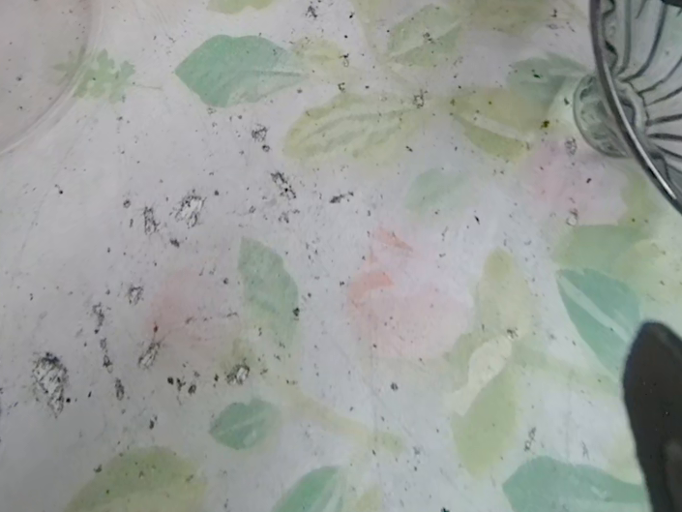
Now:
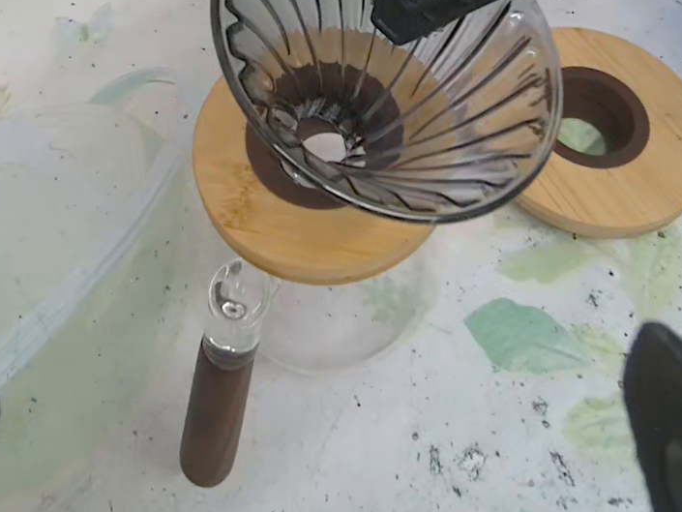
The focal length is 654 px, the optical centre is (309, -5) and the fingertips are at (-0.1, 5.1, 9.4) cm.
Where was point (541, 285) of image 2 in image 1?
[257, 11]
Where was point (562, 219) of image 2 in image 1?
out of view
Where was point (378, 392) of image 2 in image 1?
[83, 172]
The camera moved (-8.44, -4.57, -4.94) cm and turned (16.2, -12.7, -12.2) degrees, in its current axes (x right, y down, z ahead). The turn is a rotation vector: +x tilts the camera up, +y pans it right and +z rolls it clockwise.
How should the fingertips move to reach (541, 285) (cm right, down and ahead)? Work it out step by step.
In image 1: (257, 11)
Lens distortion: small
Corrected for the turn = (257, 11) rotated by (-16.2, 12.7, 12.2) degrees = (381, 206)
Shift in x = 381 - 541 = -160 px
Pixels from centre = 381 - 309 = 72 px
Depth = (focal length * move right - pixels from centre * move ahead) / shift = (654 * (-8.44) - 72 * (-4.94)) / (-160) = (-5519.76 - (-355.68)) / (-160) = -5164.08 / (-160) = 32.3 cm
Right of the camera ~ 11.5 cm
Down from the camera ~ 13.4 cm
Offset = (right, down, depth) - fingertips = (11.5, 13.4, 32.3) - (-0.1, 5.1, 9.4) = (11.6, 8.3, 22.9) cm
Between the fingers? no
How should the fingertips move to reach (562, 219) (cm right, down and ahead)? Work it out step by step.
In image 1: out of view, so can't triangulate
Estimated depth ~ 31.9 cm
Right of the camera ~ 12.4 cm
Down from the camera ~ 10.2 cm
Offset = (right, down, depth) - fingertips = (12.4, 10.2, 31.9) - (-0.1, 5.1, 9.4) = (12.5, 5.1, 22.5) cm
Between the fingers? no
